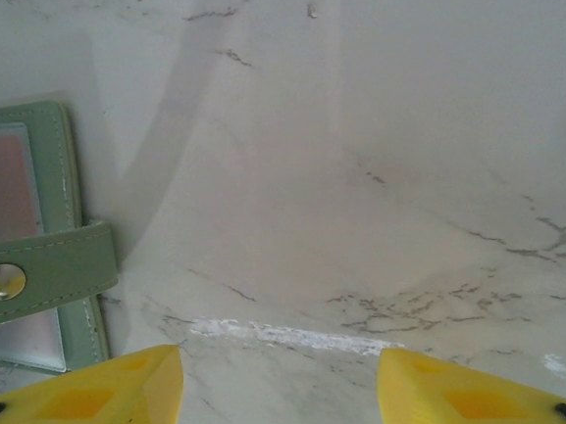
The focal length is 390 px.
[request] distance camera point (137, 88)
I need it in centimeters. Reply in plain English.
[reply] In this image, the depth of point (137, 88) is roughly 12.0cm.
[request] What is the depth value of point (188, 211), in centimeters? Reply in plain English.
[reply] Point (188, 211) has a depth from the camera of 12.2cm.
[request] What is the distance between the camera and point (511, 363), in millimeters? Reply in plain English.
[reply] The z-distance from the camera to point (511, 363) is 98mm.
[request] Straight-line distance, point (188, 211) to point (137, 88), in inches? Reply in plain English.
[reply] The estimated distance from point (137, 88) to point (188, 211) is 1.6in.
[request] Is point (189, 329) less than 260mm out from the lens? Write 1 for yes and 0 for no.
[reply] 1
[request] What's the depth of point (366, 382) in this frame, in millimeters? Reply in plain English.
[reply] From the lens, point (366, 382) is about 112mm away.
